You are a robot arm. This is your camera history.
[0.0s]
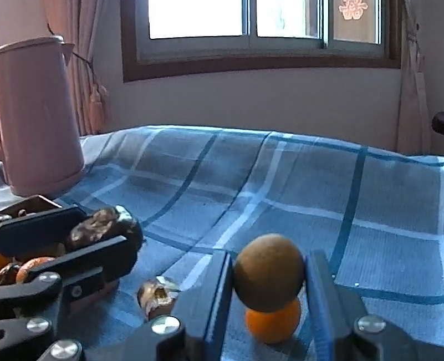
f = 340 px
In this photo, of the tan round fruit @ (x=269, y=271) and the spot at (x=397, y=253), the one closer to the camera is the tan round fruit @ (x=269, y=271).
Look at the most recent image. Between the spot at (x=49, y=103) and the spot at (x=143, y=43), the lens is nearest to the spot at (x=49, y=103).
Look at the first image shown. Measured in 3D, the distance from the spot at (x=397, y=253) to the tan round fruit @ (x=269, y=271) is 22 centimetres.
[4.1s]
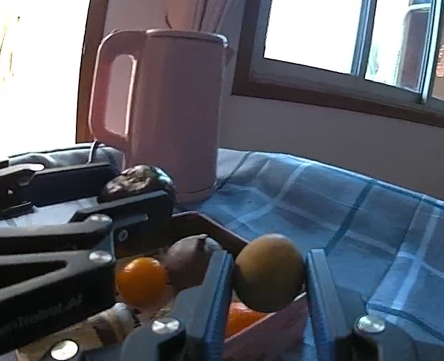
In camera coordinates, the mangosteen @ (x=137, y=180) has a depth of 17 centimetres.
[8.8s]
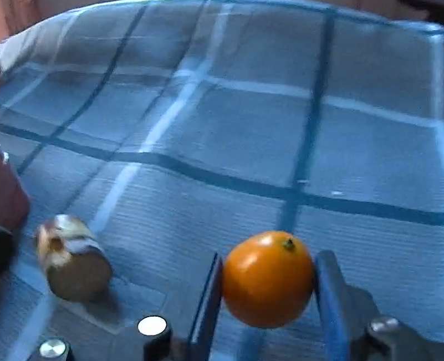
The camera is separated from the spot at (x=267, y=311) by 10 centimetres.
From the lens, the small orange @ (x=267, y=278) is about 10 centimetres away.
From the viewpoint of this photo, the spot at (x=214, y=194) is 20 centimetres away.
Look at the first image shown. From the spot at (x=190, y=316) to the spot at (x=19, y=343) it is 5 centimetres.
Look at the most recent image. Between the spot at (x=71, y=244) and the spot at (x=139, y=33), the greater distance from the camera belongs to the spot at (x=139, y=33).
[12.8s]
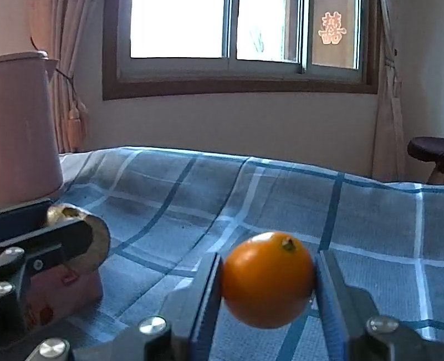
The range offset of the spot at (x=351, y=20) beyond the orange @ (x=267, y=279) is 195 centimetres.
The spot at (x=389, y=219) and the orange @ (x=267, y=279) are 30 centimetres apart.
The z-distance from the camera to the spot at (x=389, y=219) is 35 centimetres.
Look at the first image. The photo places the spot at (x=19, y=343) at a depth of 8 centimetres.
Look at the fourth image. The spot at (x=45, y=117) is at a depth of 46 centimetres.
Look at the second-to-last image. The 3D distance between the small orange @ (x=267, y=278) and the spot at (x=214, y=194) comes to 10 centimetres.
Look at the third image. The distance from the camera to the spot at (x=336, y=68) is 26 centimetres.
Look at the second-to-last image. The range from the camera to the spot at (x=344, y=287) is 9 centimetres.
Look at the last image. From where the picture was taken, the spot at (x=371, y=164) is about 237 centimetres away.
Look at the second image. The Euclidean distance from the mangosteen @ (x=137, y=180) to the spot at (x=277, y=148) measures 122 centimetres.
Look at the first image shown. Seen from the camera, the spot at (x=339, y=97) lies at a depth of 184 centimetres.
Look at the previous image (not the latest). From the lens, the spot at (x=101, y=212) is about 19 centimetres away.
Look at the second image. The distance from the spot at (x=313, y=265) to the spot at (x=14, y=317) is 9 centimetres.
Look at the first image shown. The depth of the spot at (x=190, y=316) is 9 centimetres.
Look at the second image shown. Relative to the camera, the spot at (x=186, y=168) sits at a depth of 45 centimetres.
